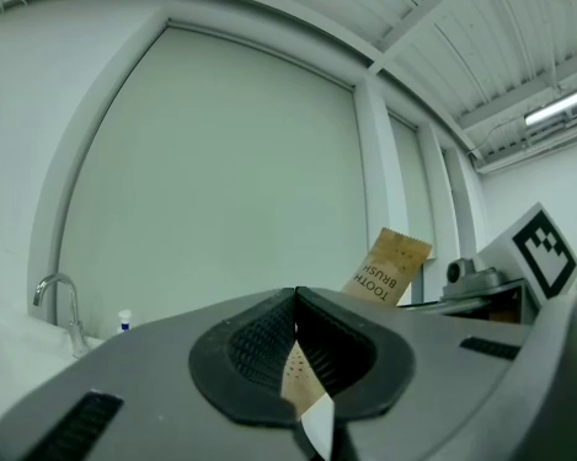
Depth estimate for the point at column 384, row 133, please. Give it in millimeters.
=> Approximately 1083 millimeters.
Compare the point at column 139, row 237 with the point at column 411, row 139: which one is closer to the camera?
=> The point at column 139, row 237.
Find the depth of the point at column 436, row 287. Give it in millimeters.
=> Approximately 1426 millimeters.
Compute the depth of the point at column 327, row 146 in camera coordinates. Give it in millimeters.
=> Approximately 1036 millimeters.
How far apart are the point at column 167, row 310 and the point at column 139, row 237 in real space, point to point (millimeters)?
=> Approximately 285 millimeters.
